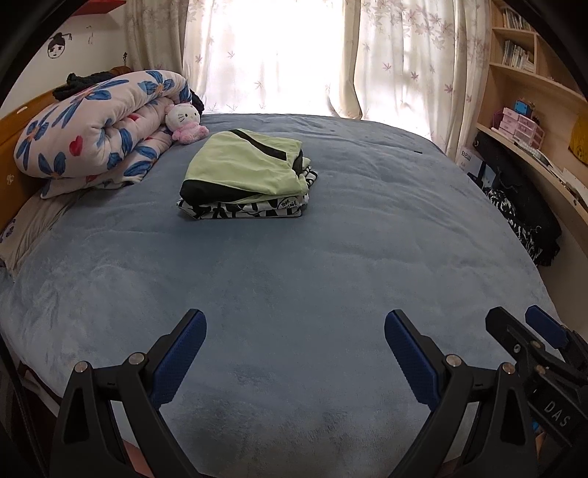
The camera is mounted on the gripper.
depth of pixel (214, 402)
I need it in centimetres. Roughly is fine. Answer: 18 cm
Along the viewing direction, how far away is pixel (412, 77)? I need it in centimetres. Roughly is fine. Answer: 92 cm
Where along the depth axis is pixel (402, 120), counting from the camera? I need it in centimetres. Roughly is fine. Answer: 113 cm
